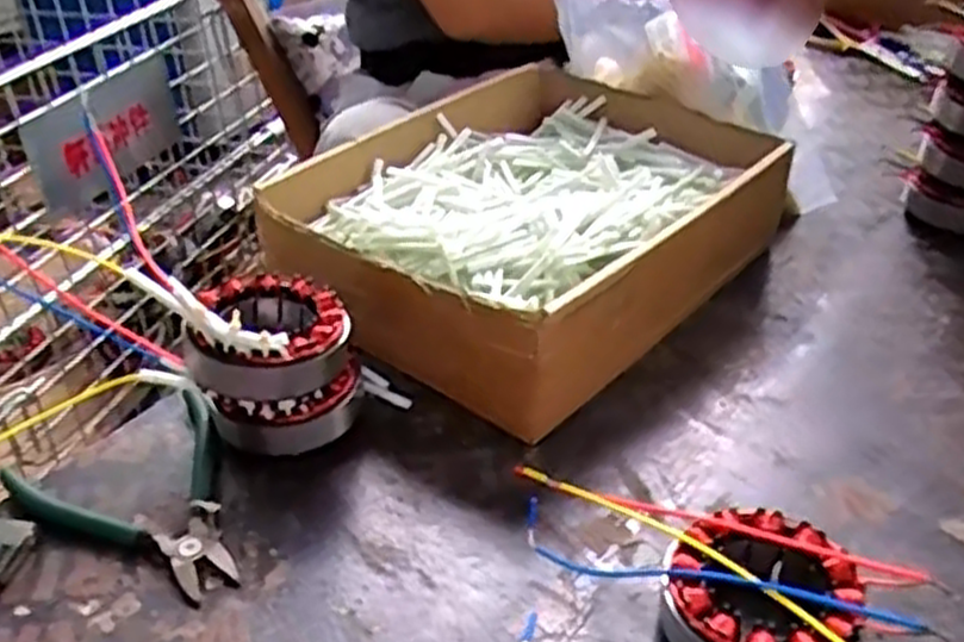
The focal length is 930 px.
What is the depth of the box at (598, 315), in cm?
65.8
